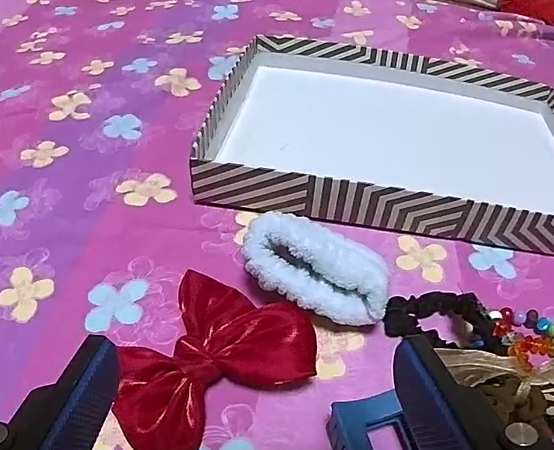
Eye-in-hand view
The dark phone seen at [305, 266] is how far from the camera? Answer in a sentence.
I'd need a view that shows the dark phone, and this one doesn't.
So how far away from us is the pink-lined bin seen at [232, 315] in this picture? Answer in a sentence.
No pink-lined bin in view, so I can't say.
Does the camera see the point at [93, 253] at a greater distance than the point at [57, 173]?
no
